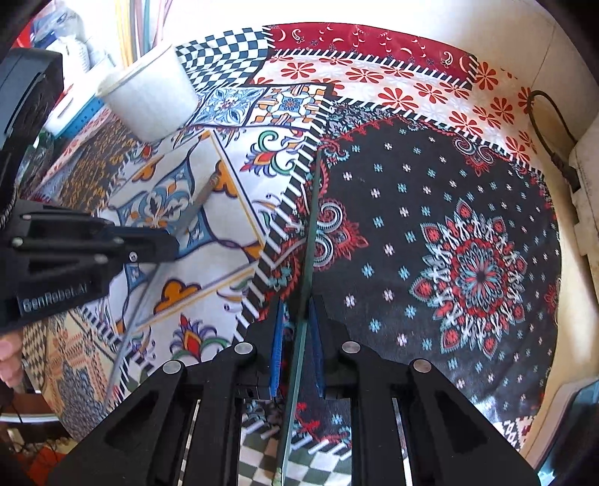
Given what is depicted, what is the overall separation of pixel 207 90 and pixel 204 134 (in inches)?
3.47

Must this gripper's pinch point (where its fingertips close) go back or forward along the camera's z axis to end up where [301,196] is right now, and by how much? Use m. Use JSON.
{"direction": "forward", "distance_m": 0.020}

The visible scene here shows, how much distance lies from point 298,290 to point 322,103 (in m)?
0.16

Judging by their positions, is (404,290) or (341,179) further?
(341,179)

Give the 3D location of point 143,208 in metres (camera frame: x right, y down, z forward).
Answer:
(-0.130, -0.034, 0.169)

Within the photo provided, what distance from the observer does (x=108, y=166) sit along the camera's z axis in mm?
205

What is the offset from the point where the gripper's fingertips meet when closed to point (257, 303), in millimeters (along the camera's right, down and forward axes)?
(-22, -4, 2)

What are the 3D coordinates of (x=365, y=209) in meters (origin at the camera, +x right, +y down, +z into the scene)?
(0.046, -0.024, 0.141)

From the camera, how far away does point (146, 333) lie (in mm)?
135

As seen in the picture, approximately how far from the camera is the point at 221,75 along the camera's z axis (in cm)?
22.1

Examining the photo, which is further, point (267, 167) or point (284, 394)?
point (267, 167)

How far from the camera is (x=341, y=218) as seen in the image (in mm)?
141

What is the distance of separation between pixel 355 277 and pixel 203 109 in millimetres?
222

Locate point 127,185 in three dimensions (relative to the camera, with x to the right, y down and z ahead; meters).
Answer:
(-0.167, -0.061, 0.183)

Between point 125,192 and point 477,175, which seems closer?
point 477,175

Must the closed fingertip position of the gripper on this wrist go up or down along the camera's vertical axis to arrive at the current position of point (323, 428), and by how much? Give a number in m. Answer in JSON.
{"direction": "down", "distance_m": 0.068}

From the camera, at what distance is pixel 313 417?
0.347 ft

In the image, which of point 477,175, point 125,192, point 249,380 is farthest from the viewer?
point 125,192

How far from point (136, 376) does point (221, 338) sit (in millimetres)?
88

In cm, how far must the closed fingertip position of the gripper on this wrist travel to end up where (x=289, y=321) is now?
0.7

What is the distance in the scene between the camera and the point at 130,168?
191 mm

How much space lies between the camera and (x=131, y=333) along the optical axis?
136 mm

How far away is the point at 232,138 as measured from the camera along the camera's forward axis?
174 mm

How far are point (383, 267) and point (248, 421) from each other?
12.5cm

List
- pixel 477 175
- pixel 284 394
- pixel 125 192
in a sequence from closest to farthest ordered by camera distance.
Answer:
pixel 284 394 < pixel 477 175 < pixel 125 192

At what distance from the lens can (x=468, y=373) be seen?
0.10 metres

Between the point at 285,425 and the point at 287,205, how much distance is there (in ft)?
0.46
